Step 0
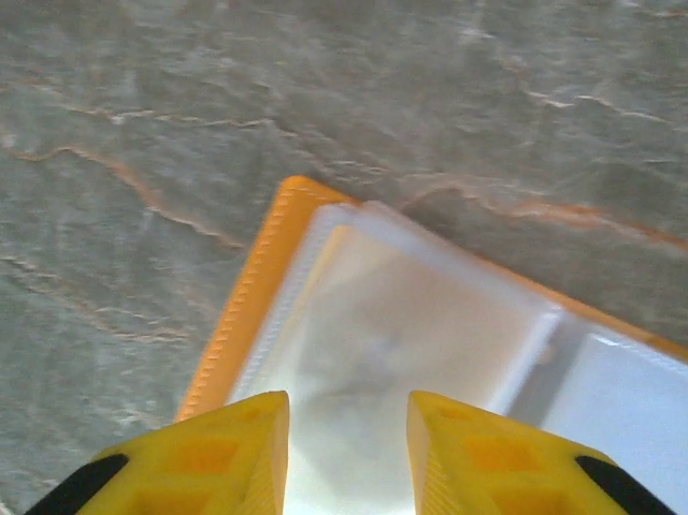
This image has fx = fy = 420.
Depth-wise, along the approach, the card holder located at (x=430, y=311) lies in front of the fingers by 2.5 cm.
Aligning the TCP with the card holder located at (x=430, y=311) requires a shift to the right.
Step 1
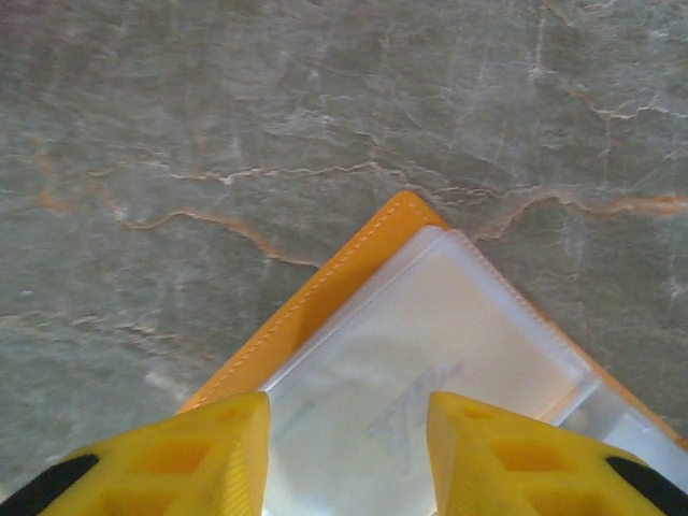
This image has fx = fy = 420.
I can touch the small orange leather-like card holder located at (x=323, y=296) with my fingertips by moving 0.8 cm to the left, 0.4 cm up and 4.3 cm forward.
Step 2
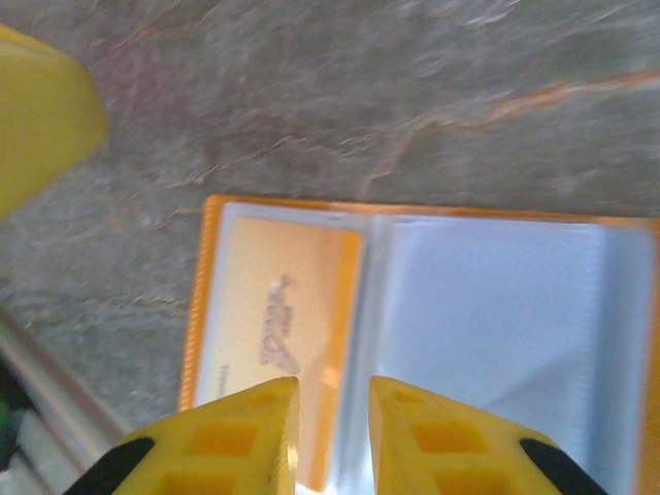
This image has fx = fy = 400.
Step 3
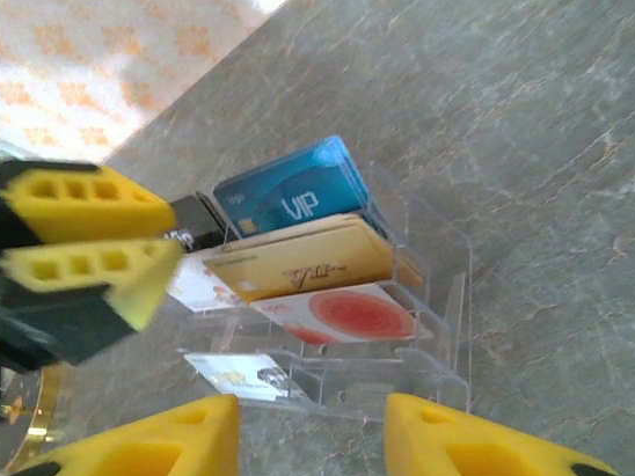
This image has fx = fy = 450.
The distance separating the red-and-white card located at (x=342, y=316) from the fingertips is 14.2 cm.
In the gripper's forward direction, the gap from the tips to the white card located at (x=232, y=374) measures 17.0 cm.
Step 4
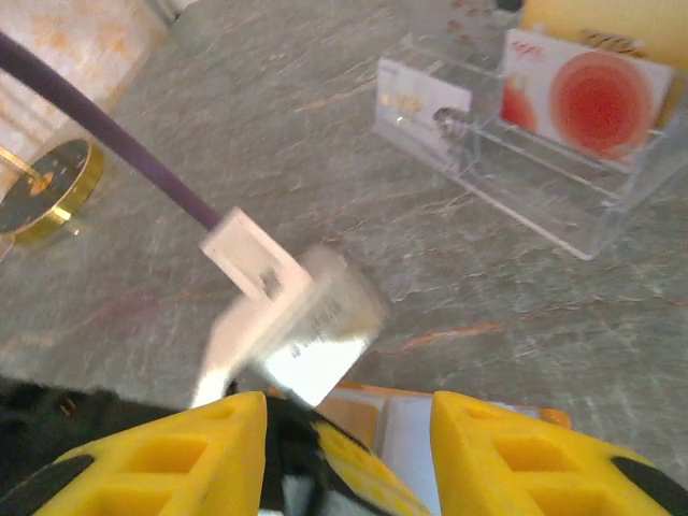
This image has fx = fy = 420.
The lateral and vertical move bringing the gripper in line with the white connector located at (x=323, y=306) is 0.8 cm to the left and 0.5 cm up.
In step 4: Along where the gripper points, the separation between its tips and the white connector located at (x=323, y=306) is 3.5 cm.
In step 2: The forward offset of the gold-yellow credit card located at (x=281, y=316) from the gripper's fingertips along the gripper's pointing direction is 5.0 cm.
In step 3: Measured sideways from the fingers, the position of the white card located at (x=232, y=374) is 5.5 cm to the left.
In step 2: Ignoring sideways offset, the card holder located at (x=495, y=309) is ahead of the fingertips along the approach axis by 2.1 cm.
